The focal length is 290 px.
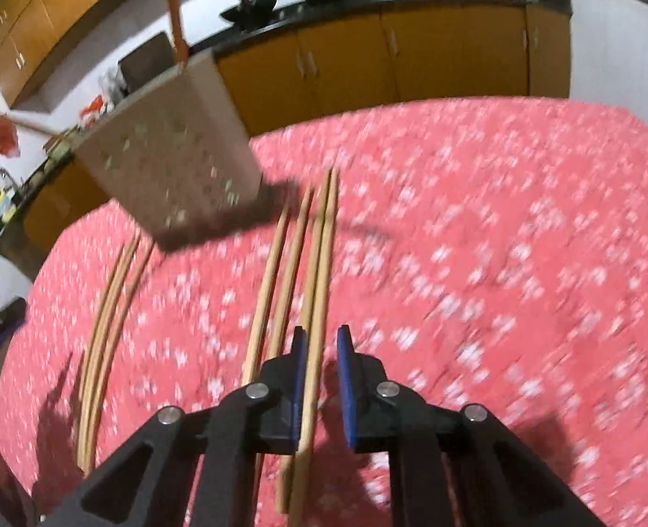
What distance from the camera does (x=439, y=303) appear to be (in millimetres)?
151

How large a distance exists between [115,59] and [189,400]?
2269mm

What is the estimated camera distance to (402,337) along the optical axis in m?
0.145

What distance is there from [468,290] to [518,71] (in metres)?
1.639

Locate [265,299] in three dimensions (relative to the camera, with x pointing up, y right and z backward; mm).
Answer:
(-23, -37, -181)

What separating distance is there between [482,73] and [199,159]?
4.996 ft

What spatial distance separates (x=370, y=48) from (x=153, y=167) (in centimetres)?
124.5

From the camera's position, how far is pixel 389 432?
0.215 feet

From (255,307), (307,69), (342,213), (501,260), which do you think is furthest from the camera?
(307,69)

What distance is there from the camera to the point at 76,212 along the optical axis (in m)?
1.238

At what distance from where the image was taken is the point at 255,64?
1.030m

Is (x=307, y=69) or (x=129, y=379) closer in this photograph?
(x=129, y=379)

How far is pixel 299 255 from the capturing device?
0.202 m

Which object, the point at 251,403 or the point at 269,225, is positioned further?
the point at 269,225

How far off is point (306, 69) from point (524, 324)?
1.318 m

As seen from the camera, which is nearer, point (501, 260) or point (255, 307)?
point (501, 260)

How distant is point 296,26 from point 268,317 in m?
1.274

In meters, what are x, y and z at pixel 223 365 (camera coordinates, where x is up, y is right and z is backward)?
(-0.063, -0.062, -0.163)

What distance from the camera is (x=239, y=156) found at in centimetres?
20.0

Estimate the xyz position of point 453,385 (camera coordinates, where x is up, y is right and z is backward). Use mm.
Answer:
(-59, 63, -121)

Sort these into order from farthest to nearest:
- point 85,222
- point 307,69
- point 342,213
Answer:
point 307,69 → point 85,222 → point 342,213

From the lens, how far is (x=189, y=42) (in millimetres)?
1255

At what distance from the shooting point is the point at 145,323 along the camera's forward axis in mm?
203
